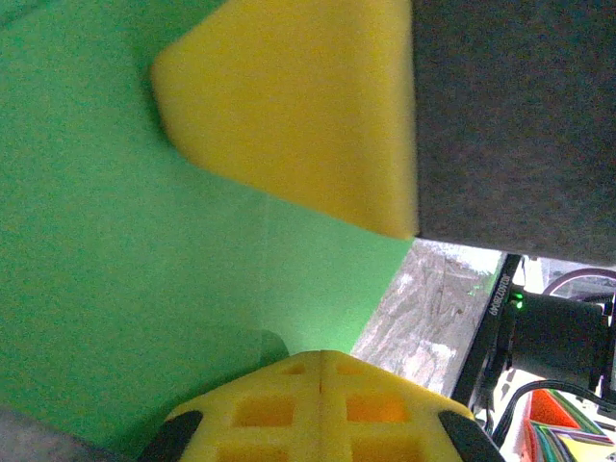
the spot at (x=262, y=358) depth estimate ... 87 millimeters.
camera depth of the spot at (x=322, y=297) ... 103 millimeters.
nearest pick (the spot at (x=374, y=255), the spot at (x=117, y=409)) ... The spot at (x=117, y=409).
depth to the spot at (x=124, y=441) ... 63 millimeters.
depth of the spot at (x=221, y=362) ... 78 millimeters.
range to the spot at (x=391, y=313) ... 142 millimeters.
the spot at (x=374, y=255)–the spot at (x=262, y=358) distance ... 54 millimeters.
